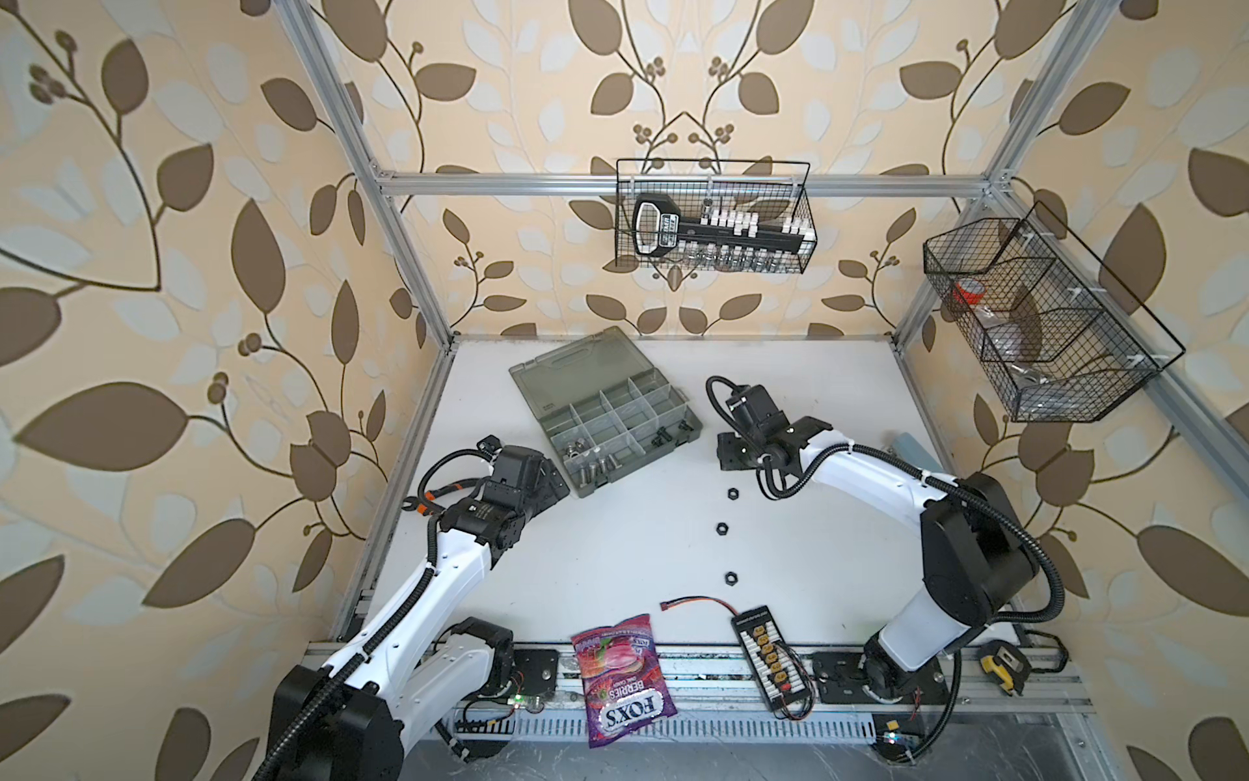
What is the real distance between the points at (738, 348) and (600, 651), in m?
0.756
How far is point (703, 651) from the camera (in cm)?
78.2
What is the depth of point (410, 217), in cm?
101.1
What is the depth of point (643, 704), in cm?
70.9
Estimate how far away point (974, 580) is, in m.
0.454
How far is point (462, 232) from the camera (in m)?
1.032
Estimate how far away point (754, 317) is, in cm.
121.7
